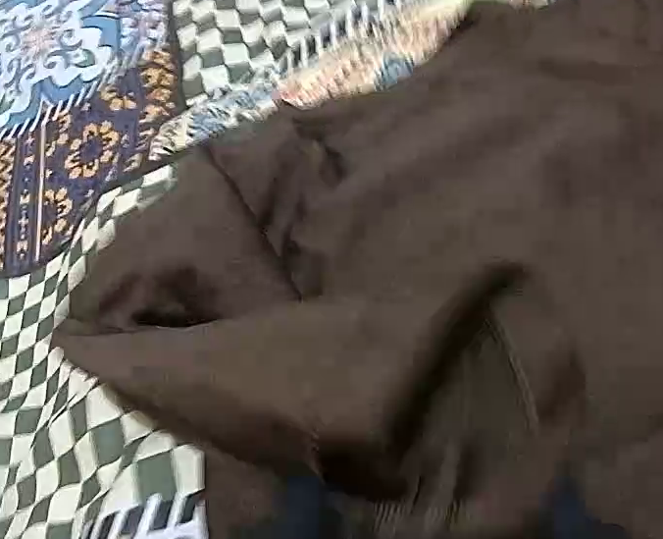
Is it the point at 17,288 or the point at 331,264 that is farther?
the point at 17,288

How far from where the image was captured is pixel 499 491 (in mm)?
117

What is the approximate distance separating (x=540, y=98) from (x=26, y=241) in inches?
11.87

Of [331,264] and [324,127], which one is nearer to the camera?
[331,264]

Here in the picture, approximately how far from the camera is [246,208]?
18.1cm

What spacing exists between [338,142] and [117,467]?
0.13 metres

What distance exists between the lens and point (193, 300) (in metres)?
0.16

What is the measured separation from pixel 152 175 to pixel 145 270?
146mm

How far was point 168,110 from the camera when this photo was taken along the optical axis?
1.130 ft

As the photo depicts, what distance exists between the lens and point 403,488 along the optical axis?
0.12 meters

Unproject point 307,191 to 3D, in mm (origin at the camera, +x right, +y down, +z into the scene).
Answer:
(-8, -25, 191)

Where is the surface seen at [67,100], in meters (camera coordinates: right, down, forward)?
(-0.189, -0.120, 0.385)

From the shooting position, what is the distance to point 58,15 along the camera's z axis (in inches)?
15.73

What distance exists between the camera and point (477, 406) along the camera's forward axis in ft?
0.42

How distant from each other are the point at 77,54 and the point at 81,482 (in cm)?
31.5

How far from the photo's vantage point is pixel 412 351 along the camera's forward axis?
134mm

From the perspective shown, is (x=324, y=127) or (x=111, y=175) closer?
(x=324, y=127)

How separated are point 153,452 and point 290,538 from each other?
9.4 centimetres

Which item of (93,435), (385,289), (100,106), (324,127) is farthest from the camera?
(100,106)

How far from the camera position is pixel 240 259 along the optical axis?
165 millimetres

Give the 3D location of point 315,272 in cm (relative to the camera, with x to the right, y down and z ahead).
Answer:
(-0.5, 0.1, 17.2)

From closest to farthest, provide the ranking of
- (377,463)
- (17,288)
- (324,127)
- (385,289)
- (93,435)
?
(377,463)
(385,289)
(93,435)
(324,127)
(17,288)

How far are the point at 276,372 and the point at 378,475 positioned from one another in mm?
33
